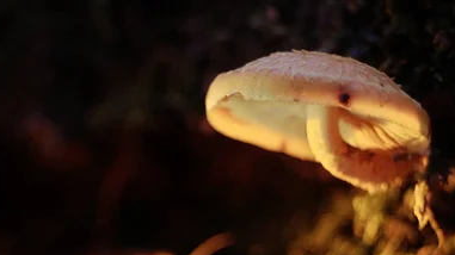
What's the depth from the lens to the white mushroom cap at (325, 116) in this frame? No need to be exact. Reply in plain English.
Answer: I'd say 0.16m.
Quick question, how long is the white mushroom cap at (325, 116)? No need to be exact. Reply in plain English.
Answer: Around 0.04m long.
